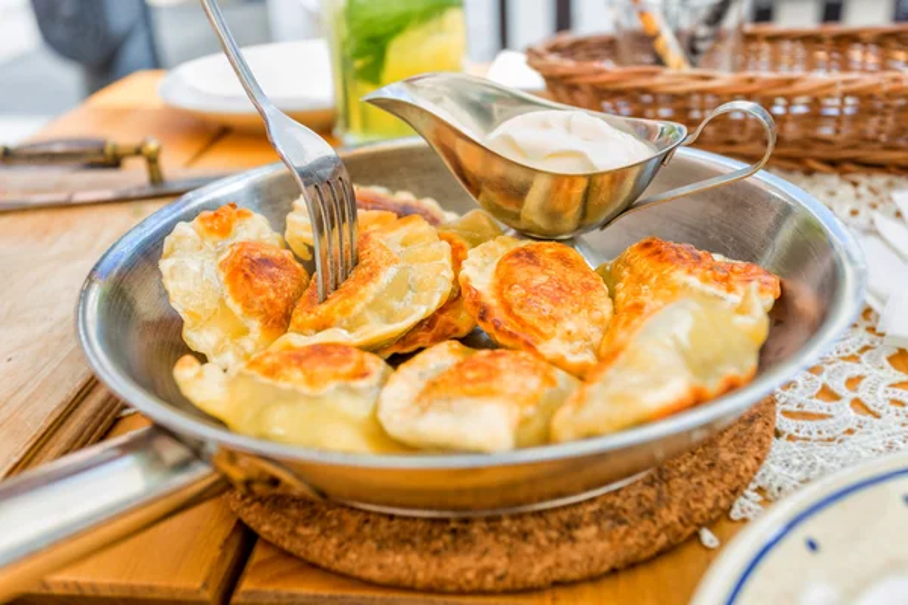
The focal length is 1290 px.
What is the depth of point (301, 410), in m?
0.479
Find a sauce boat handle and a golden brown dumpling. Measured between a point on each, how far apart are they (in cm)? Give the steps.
Sauce boat handle: at (733, 174), depth ≈ 58.2 cm
Golden brown dumpling: at (295, 395), depth ≈ 48.3 cm
Gap across the image ≈ 20.7 cm
Depth gap = 58.2 − 48.3 = 9.9 cm
Distance = √(gap across the image² + depth gap²) = √(20.7² + 9.9²) = 22.9 cm
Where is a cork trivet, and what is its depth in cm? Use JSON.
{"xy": [525, 534], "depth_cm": 47.3}
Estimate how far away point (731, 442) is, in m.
0.513
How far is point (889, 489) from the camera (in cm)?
45.2
